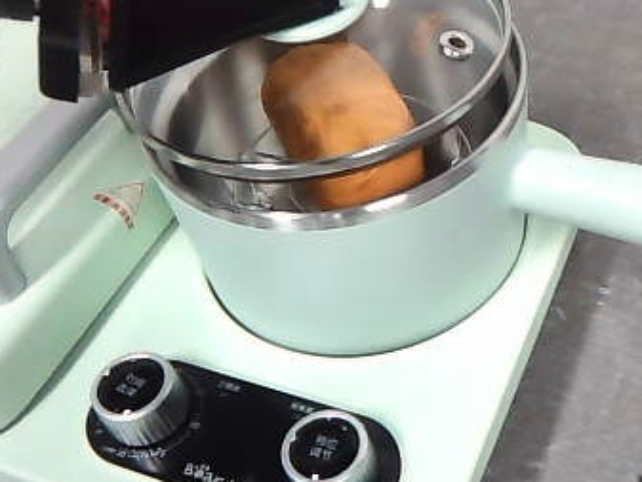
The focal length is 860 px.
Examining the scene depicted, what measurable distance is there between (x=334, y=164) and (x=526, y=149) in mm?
84

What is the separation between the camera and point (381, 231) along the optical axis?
0.310 m

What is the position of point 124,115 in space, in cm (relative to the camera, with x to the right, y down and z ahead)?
(-7.4, -4.7, 34.7)

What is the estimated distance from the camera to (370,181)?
1.042ft

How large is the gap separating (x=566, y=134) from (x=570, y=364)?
0.169 meters

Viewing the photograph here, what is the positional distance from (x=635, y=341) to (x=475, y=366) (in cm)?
10.7

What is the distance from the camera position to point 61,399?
14.84 inches

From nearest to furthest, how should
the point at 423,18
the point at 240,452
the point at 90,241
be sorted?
the point at 240,452
the point at 423,18
the point at 90,241

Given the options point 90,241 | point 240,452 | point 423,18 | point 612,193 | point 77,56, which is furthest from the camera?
point 90,241

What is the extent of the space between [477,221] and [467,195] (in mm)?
18

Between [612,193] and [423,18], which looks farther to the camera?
[423,18]

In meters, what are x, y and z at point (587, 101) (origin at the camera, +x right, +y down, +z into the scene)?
(0.167, -0.088, 0.529)

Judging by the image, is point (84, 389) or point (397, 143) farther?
point (84, 389)

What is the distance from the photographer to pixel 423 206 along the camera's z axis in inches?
12.11

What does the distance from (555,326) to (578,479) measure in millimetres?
85

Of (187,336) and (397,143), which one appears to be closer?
(397,143)

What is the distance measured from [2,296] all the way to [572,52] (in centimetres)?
38.4

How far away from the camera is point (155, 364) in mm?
355

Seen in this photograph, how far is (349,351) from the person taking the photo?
364 millimetres

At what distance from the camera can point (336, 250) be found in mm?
314

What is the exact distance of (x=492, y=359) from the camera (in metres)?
0.349

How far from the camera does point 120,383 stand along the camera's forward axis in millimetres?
351

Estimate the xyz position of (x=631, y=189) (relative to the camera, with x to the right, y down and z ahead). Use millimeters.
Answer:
(116, -20, 312)
